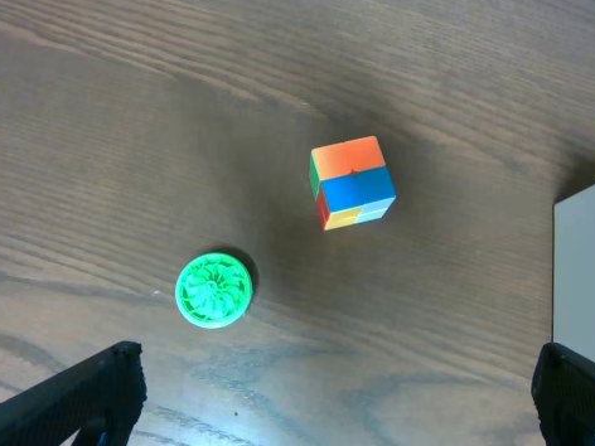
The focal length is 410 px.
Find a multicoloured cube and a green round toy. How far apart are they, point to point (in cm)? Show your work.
Multicoloured cube: pixel (351, 180), depth: about 28.7 cm
Green round toy: pixel (213, 284), depth: about 28.2 cm
Offset across the image: about 11.9 cm
Depth offset = 28.7 - 28.2 = 0.5 cm
Straight-line distance = sqrt(offset across the image^2 + depth offset^2) = sqrt(11.9^2 + 0.5^2) = 11.9 cm
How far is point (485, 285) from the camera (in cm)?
32.9
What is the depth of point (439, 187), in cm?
34.8
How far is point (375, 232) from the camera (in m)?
0.331
